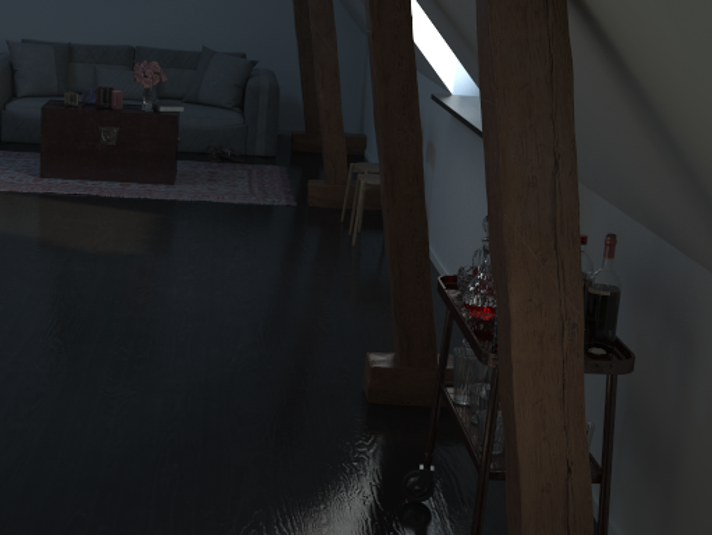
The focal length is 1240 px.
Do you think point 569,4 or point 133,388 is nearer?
point 569,4

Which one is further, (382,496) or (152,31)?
(152,31)

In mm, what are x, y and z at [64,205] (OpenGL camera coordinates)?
(-1810, 385, -7623)

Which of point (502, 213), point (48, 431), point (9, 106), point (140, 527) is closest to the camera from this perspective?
point (502, 213)

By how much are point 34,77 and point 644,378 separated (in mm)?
7377

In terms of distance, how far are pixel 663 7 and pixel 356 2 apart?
706 cm

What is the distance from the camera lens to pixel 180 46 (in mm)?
10863

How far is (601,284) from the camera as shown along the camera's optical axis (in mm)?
3128

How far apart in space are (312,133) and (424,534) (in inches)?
270

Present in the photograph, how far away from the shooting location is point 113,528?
357cm

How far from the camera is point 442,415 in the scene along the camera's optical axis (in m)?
4.64

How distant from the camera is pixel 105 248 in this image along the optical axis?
262 inches

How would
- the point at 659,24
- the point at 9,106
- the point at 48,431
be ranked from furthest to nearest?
the point at 9,106 → the point at 48,431 → the point at 659,24

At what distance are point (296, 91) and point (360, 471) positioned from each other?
24.1 feet

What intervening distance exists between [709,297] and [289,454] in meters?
1.64

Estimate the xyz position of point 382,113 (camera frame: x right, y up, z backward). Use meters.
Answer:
(0.09, 0.55, -4.43)

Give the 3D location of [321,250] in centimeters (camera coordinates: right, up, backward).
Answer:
(-20, 10, -700)

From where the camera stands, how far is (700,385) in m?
3.14

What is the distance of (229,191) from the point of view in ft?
27.6

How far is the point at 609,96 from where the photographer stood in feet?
8.95

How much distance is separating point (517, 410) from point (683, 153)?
61 cm

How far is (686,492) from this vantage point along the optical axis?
10.5 ft

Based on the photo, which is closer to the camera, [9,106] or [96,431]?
[96,431]
